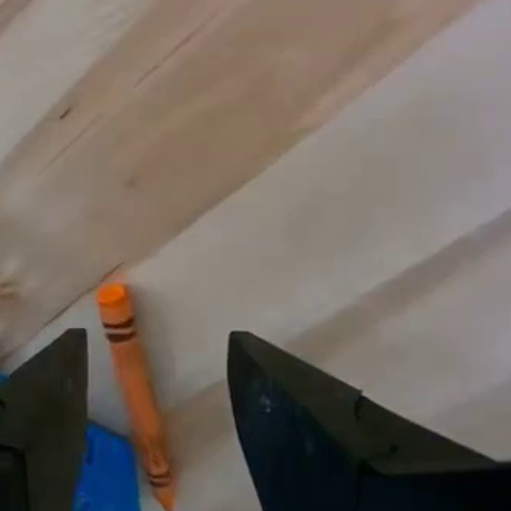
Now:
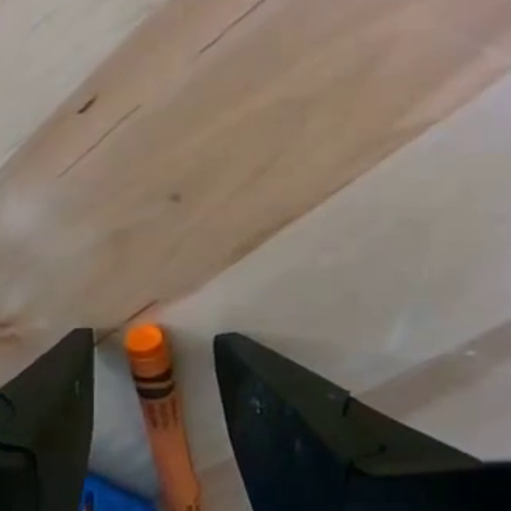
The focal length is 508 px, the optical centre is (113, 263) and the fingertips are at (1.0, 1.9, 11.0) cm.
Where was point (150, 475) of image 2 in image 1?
[123, 415]
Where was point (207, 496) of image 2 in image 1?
[171, 434]
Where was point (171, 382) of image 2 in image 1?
[133, 328]
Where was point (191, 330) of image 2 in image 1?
[148, 285]
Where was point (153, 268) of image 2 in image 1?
[118, 237]
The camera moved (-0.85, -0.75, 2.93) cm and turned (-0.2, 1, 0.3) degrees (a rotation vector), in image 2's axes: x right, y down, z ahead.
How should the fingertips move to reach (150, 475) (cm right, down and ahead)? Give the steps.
Same point in image 1: (123, 415)
Lens distortion: small
With the camera's turn undone = (123, 415) rotated by (0.2, -1, -0.3) degrees = (115, 413)
Parallax in y = 413 − 475 = -62 px
Pixels from centre = 413 − 263 = 150 px
Depth = (focal length × move down − pixels from centre × move ahead) ÷ parallax = (508 × (-0.75) − 150 × 2.93) ÷ (-62) = (-381 − 439.5) ÷ (-62) = -820.5 ÷ (-62) = 13.2 cm
Right of the camera = (x − centre x) × depth ÷ focal length = (150 − 113) × 13.2 ÷ 508 = 1.0 cm
Down from the camera = (y − centre y) × depth ÷ focal length = (475 − 263) × 13.2 ÷ 508 = 5.5 cm
From the fingertips = (right, down, depth) − fingertips = (1.0, 5.5, 13.2) − (1.0, 1.9, 11.0) = (0.0, 3.6, 2.2) cm
Between the fingers? no
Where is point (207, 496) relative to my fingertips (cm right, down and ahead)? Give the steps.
Same point in image 1: (171, 434)
Lens distortion: small
With the camera's turn undone = (171, 434) rotated by (0.2, -1, -0.3) degrees = (163, 431)
Parallax in y = 431 − 496 = -65 px
Pixels from centre = 431 − 263 = 168 px
Depth = (focal length × move down − pixels from centre × move ahead) ÷ parallax = (508 × (-0.75) − 168 × 2.93) ÷ (-65) = (-381 − 492.24) ÷ (-65) = -873.24 ÷ (-65) = 13.4 cm
Right of the camera = (x − centre x) × depth ÷ focal length = (207 − 113) × 13.4 ÷ 508 = 2.5 cm
Down from the camera = (y − centre y) × depth ÷ focal length = (496 − 263) × 13.4 ÷ 508 = 6.1 cm
From the fingertips = (right, down, depth) − fingertips = (2.5, 6.1, 13.4) − (1.0, 1.9, 11.0) = (1.5, 4.2, 2.4) cm
Between the fingers? no
